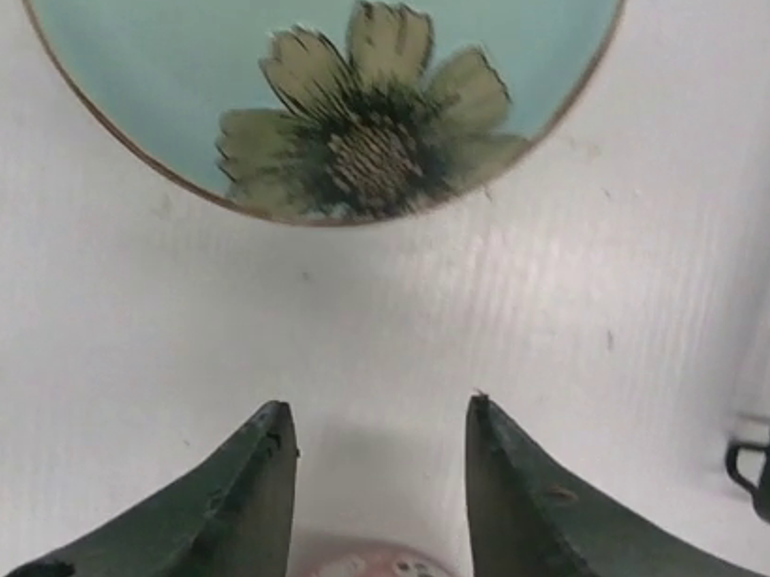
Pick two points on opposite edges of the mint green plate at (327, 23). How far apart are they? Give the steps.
True size ≈ 18.2 cm
Edges: (46, 41), (607, 41)
Apparent size = 607 - 46 = 561 px
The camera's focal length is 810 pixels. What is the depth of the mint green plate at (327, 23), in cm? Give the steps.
Distance = focal length × true size / apparent size = 810 × 18.2 / 561 = 26.3 cm
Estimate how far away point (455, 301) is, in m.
0.30
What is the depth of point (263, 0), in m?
0.27
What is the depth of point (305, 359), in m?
0.30
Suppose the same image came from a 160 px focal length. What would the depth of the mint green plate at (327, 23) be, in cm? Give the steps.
Distance = focal length × true size / apparent size = 160 × 18.2 / 561 = 5.2 cm
